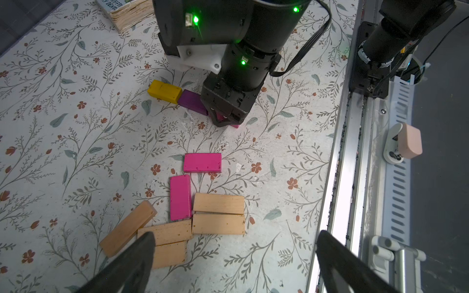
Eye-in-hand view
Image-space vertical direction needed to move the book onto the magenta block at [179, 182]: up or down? down
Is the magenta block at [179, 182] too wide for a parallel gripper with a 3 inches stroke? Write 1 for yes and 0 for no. 0
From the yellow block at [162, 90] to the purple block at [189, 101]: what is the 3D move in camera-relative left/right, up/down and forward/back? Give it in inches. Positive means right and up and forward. [+2.1, -0.8, -0.2]
